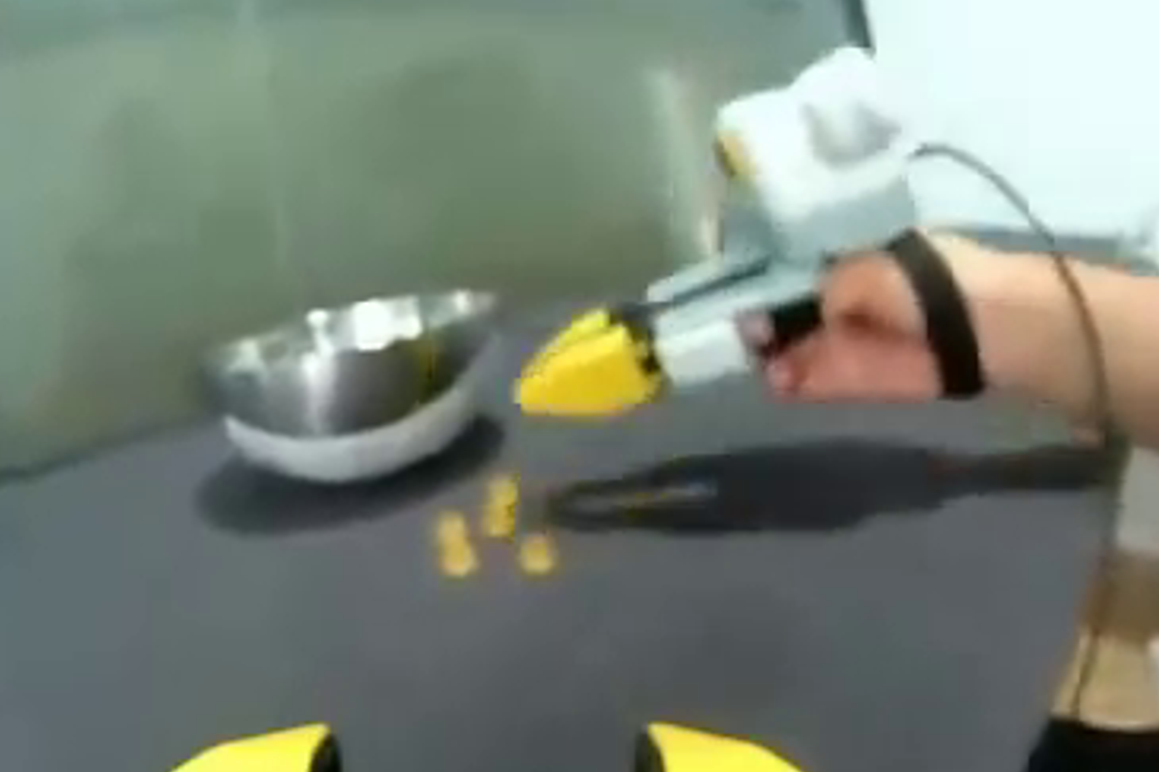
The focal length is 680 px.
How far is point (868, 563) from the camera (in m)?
0.22
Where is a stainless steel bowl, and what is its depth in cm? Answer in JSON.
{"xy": [354, 370], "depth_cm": 31.8}
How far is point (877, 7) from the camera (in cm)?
115.2
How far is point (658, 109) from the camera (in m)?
0.92
